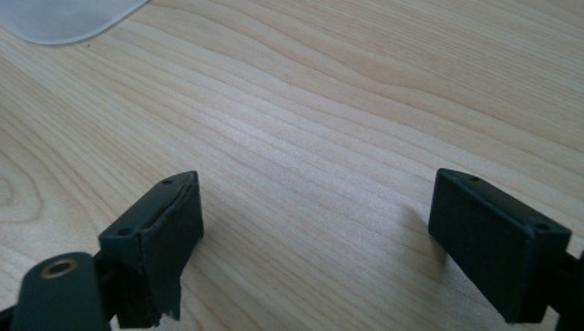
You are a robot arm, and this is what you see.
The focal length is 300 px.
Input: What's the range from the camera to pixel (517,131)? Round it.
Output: 13 cm
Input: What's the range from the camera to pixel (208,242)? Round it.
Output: 10 cm
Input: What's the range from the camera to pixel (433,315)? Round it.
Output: 9 cm
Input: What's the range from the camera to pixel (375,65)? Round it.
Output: 14 cm
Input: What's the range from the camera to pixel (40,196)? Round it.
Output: 11 cm
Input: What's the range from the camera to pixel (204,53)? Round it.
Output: 15 cm
